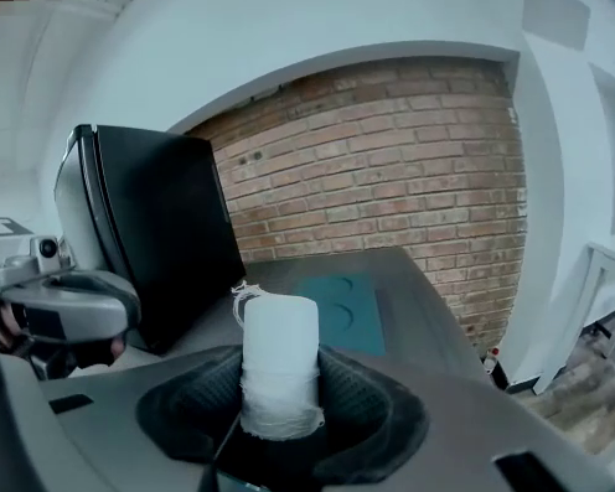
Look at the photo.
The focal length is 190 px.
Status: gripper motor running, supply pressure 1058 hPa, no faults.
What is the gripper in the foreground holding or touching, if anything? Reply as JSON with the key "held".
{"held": "white cylindrical object with loose, stringy strands"}
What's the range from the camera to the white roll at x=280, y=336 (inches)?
It's about 3.2 inches away.
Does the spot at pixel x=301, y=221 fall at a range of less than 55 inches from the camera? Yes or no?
yes
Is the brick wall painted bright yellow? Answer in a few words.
No, it's reddish-brown.
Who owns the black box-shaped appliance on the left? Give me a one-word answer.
Unknown
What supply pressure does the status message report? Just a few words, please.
1058 hPa
